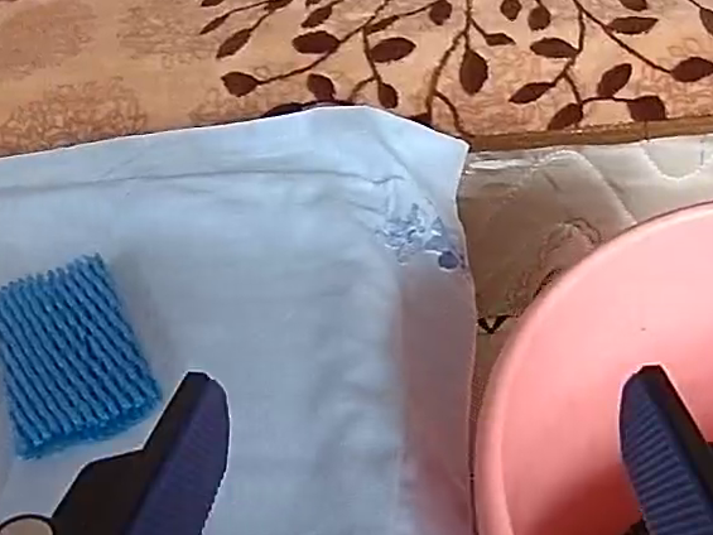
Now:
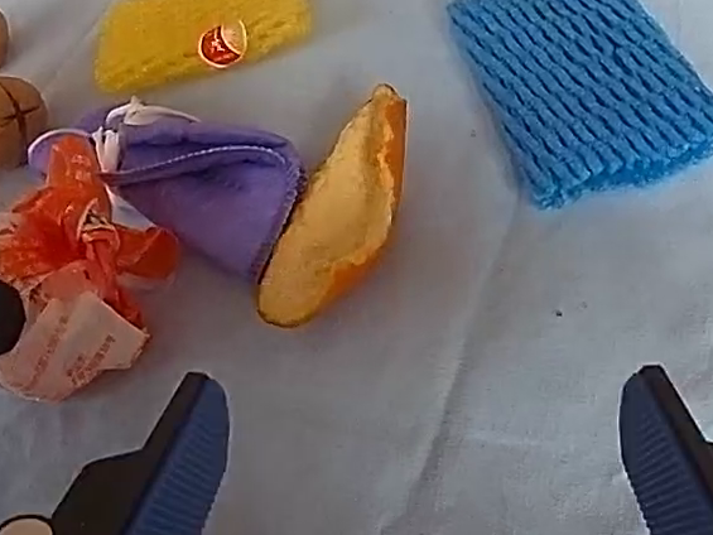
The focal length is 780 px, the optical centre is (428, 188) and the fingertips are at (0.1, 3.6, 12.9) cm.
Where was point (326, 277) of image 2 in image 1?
out of view
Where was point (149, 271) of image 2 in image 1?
out of view
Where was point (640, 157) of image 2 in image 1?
[84, 422]
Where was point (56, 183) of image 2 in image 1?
out of view
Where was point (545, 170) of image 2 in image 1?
[27, 432]
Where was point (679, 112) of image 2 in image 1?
[118, 387]
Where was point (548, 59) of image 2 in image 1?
[41, 348]
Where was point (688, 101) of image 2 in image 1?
[127, 377]
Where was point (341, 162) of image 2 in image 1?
out of view
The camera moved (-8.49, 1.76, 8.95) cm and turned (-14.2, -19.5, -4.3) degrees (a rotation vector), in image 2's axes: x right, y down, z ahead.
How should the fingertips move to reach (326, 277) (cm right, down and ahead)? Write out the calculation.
Same point in image 1: out of view, so can't triangulate
Depth by eye ≈ 18.4 cm
Right of the camera = (x − centre x) × depth ÷ focal length = (326 − 428) × 18.4 ÷ 780 = -2.4 cm
Down from the camera = (y − centre y) × depth ÷ focal length = (277 − 188) × 18.4 ÷ 780 = 2.1 cm
Offset = (right, down, depth) − fingertips = (-2.4, 2.1, 18.4) − (0.1, 3.6, 12.9) = (-2.5, -1.5, 5.5) cm
Would the fingertips close on that exact spot? no
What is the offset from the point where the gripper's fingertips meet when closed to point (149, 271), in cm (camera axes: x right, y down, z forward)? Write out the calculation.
Same point in image 1: out of view, so can't triangulate
Depth by eye ≈ 19.9 cm
Right of the camera ≈ -7.5 cm
Down from the camera ≈ 2.2 cm
Offset = (right, down, depth) − fingertips = (-7.5, 2.2, 19.9) − (0.1, 3.6, 12.9) = (-7.6, -1.4, 7.0) cm
Would the fingertips close on that exact spot? no
